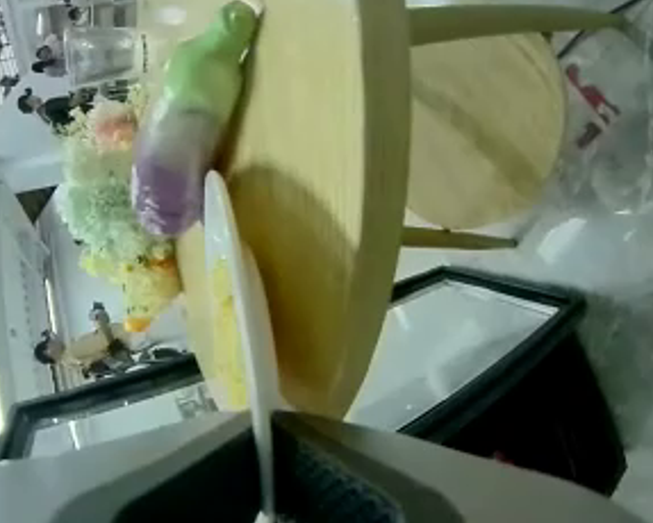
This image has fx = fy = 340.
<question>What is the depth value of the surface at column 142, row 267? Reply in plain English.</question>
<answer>In this image, the depth of the surface at column 142, row 267 is roughly 37.2 centimeters.</answer>
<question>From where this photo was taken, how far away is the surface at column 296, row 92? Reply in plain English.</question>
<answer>The range from the camera to the surface at column 296, row 92 is 9.0 centimeters.</answer>
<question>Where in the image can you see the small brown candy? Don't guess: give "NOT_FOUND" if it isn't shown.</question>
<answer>NOT_FOUND</answer>
